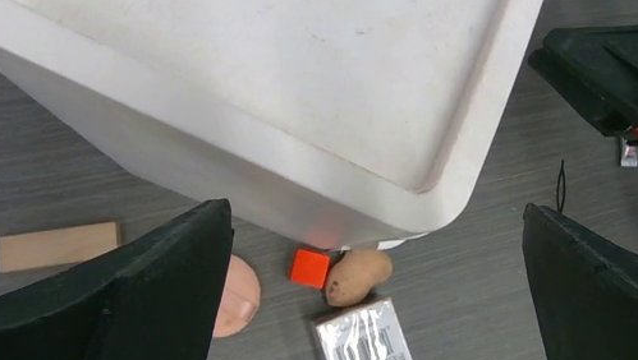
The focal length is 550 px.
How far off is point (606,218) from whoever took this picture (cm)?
47.7 cm
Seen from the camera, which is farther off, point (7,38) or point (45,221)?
Point (45,221)
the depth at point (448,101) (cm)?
22.3 cm
